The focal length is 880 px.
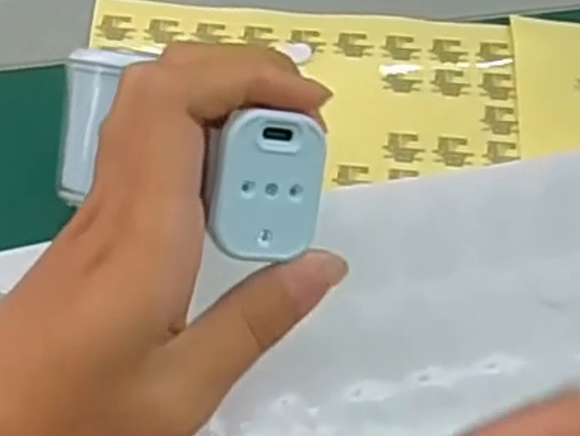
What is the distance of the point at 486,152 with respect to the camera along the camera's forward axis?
391 millimetres

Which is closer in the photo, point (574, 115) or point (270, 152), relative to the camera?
point (270, 152)

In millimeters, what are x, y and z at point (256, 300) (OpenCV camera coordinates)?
(-9, 22, 236)

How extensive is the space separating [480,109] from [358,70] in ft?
0.19

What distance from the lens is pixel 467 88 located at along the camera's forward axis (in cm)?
40.0

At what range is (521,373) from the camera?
1.140 feet

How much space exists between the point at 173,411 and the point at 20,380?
1.53 inches

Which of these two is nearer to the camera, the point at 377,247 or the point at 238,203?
the point at 238,203

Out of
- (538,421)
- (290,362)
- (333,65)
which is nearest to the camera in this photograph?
(538,421)

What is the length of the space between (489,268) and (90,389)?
19.1 centimetres

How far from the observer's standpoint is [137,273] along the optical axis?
0.703ft

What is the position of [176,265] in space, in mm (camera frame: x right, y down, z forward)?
(-28, 12, 220)

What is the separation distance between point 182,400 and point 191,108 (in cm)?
7.4

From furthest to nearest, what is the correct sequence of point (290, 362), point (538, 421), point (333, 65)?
point (333, 65) → point (290, 362) → point (538, 421)

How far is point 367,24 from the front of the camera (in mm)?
410

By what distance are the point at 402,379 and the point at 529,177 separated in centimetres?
10.7

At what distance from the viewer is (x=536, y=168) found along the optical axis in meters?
0.38

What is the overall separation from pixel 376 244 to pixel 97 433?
0.515 ft

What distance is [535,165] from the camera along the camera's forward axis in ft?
1.26

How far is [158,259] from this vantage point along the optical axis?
0.21 metres

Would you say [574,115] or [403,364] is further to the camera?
[574,115]

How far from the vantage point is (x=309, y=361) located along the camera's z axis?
32.7cm

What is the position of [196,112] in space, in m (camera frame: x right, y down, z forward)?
(-0.023, -0.026, 0.217)
